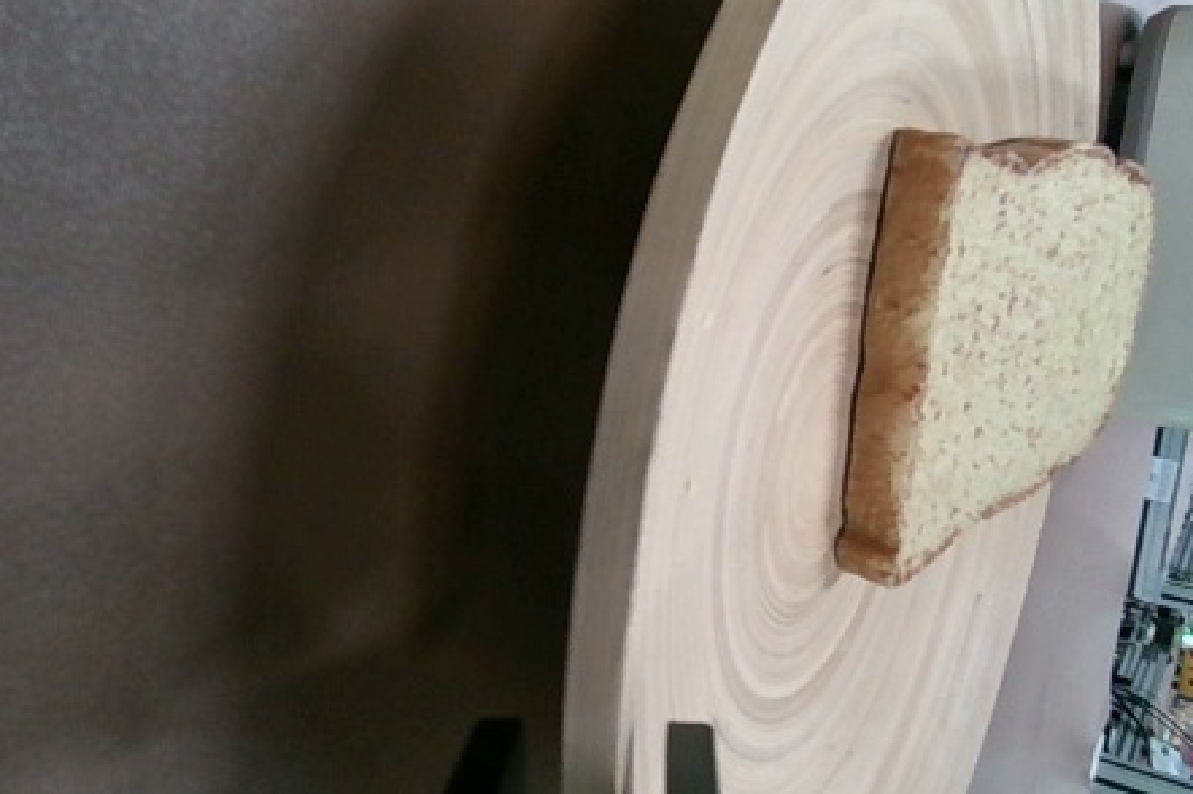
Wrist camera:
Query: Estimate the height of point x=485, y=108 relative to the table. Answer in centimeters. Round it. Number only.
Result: 0
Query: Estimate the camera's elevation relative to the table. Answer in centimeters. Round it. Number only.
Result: 11
